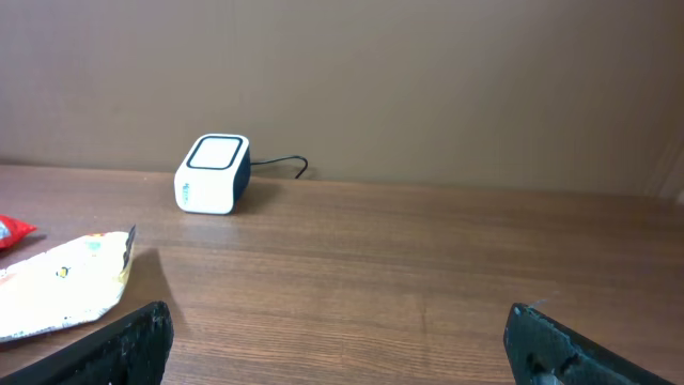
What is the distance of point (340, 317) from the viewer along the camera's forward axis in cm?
34.0

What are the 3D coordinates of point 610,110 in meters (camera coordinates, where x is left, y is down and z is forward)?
(-0.438, -0.130, 0.551)

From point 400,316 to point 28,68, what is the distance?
0.740 meters

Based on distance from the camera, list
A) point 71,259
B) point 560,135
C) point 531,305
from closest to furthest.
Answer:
point 71,259 < point 531,305 < point 560,135

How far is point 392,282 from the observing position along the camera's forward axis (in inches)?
15.26

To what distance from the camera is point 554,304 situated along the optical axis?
362 mm

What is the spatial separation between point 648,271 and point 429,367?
12.94 inches

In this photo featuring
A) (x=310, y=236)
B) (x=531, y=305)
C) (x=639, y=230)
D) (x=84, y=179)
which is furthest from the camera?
(x=84, y=179)

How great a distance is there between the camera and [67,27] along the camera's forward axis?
56.5cm

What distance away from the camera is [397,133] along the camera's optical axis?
598 mm

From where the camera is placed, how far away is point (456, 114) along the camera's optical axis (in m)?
0.576

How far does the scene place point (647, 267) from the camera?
42.3 cm

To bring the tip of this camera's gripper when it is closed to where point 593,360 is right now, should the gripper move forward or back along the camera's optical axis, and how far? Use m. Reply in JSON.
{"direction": "back", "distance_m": 0.032}

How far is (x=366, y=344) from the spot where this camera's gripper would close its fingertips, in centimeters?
24.2

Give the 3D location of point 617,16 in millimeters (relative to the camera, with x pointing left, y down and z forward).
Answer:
(-402, -252, 495)

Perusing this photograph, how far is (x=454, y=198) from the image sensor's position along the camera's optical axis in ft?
1.907

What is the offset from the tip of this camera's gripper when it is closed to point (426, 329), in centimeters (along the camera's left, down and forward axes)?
(-8.4, 9.6, 23.4)

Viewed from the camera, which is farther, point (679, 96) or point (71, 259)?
point (679, 96)

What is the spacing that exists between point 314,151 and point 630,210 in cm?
53.2

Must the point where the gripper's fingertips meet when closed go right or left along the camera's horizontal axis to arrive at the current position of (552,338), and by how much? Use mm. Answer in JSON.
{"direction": "right", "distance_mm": 46}

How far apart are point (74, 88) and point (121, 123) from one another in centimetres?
9.4

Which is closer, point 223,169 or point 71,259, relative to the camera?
point 71,259

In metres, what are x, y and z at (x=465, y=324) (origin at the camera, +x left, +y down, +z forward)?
(-0.123, 0.129, 0.335)

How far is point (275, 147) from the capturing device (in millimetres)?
628

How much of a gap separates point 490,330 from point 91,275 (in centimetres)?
38.1

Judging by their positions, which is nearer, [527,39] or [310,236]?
[310,236]

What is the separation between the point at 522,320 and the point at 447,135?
21.31 inches
